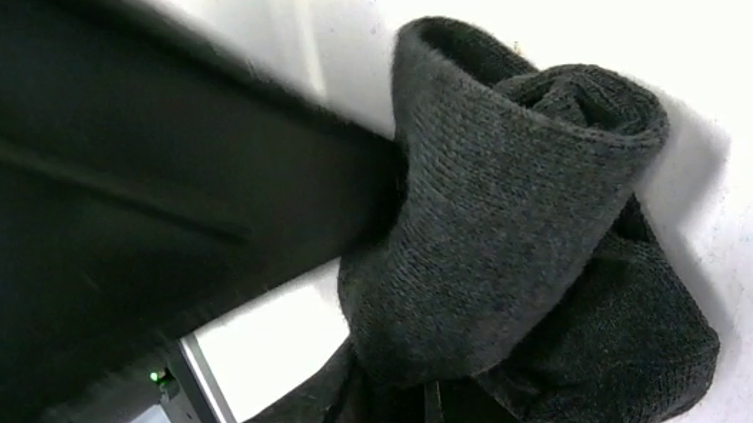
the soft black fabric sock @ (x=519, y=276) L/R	Right
